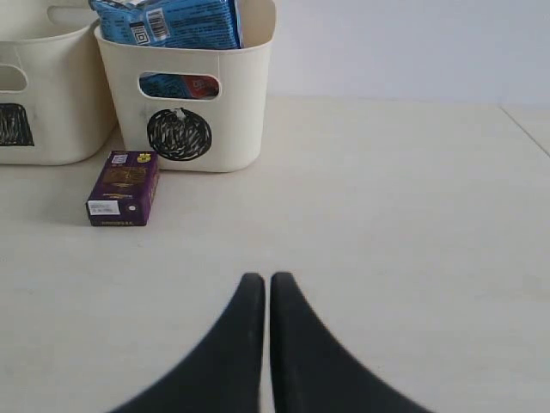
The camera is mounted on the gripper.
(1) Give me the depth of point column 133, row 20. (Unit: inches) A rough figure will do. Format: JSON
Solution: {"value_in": 16}
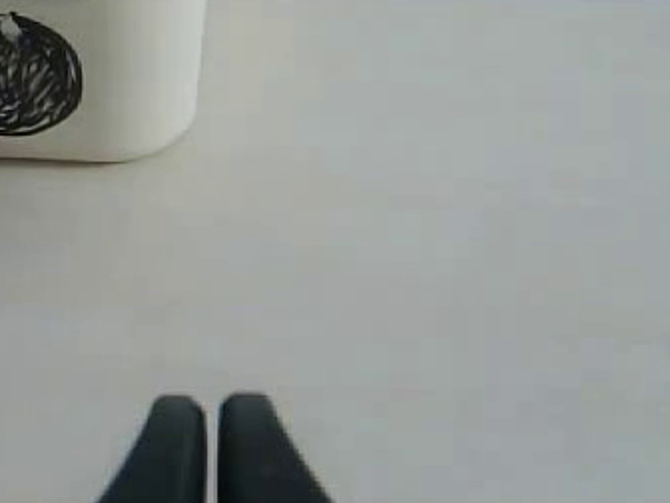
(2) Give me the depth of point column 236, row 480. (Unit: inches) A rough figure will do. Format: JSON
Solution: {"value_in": 4}
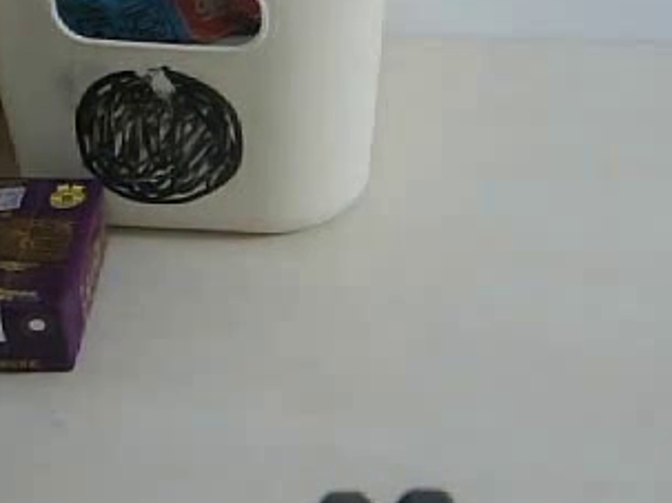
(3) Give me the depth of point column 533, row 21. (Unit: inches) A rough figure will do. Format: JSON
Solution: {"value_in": 26}
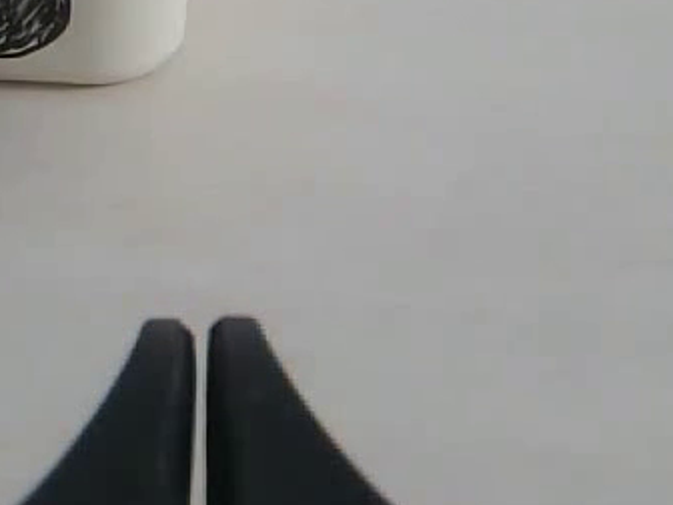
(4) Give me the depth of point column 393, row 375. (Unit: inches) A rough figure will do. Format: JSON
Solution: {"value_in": 14}
